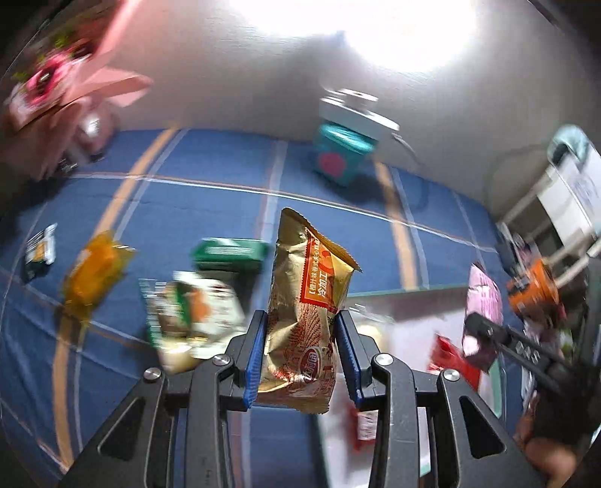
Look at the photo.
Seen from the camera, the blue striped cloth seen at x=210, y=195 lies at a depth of 0.30 meters.
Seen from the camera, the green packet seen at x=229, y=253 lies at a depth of 0.22 meters.
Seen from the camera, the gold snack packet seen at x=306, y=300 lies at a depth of 0.10 meters.
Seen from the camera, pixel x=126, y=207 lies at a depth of 0.25 meters.
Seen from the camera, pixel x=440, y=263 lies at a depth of 0.34 meters.
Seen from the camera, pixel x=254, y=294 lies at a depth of 0.24 meters.
